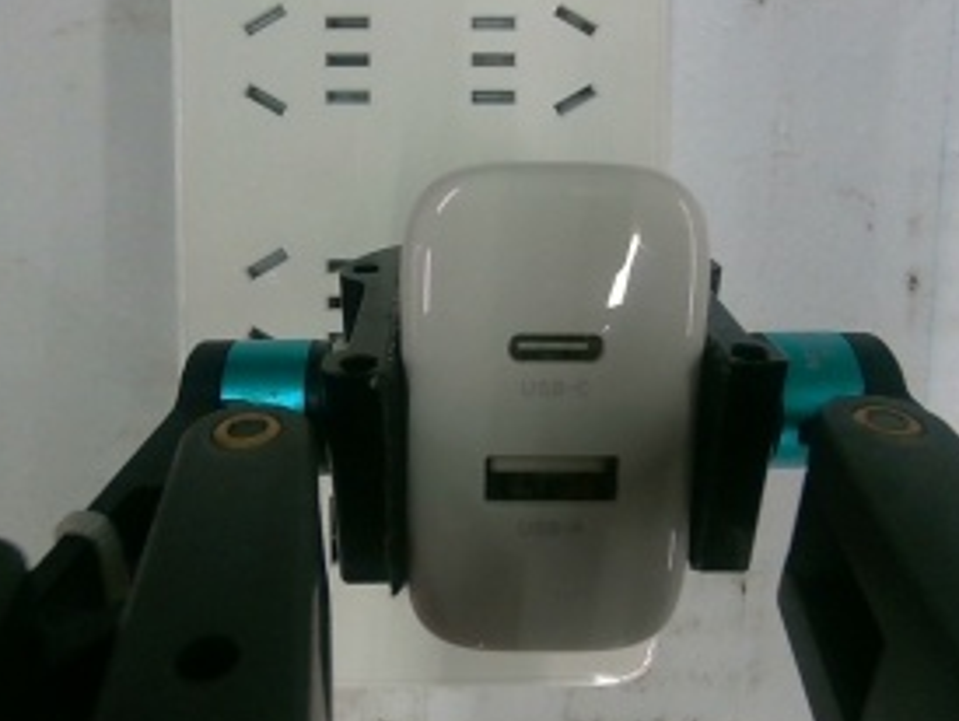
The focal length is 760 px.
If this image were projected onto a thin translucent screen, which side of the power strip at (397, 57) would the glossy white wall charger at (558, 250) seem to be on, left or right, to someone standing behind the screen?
left
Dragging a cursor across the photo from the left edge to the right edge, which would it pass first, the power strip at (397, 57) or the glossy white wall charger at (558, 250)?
the power strip
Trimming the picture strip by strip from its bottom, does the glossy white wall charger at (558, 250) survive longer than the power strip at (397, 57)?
no
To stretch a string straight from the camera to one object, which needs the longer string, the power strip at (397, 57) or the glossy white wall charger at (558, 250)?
the power strip
